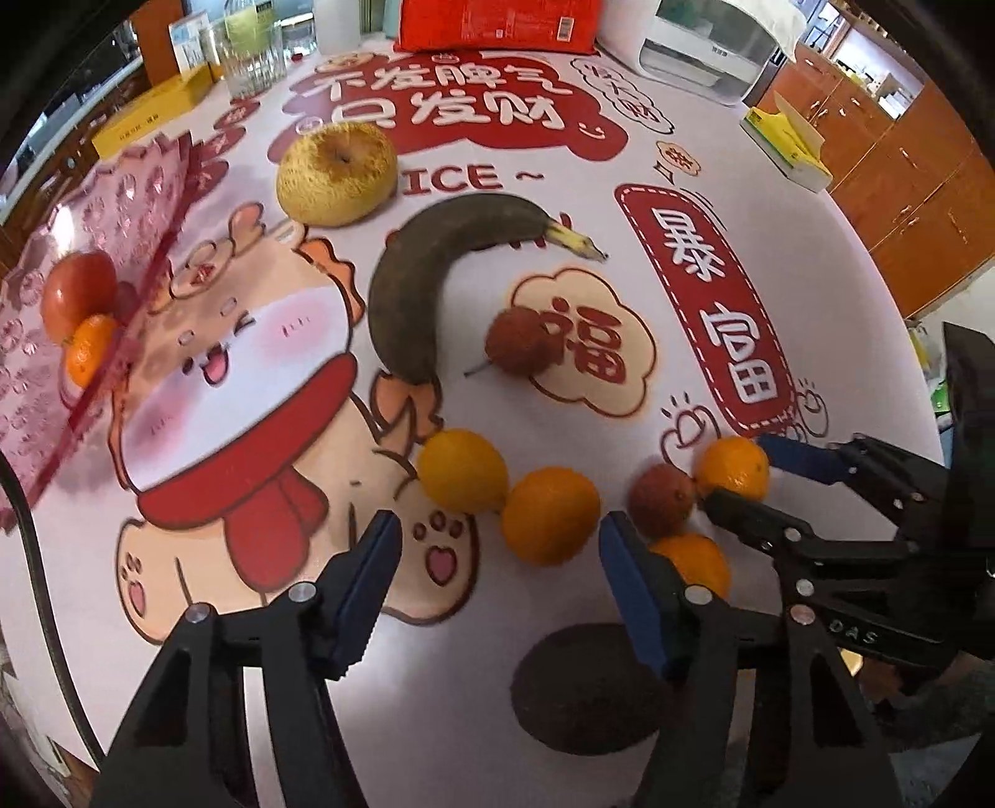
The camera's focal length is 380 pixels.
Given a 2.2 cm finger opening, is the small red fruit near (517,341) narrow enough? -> no
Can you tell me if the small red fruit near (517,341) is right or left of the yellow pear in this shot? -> right
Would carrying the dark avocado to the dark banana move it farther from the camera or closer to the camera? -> farther
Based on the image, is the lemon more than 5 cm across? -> no
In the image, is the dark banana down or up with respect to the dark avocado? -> up
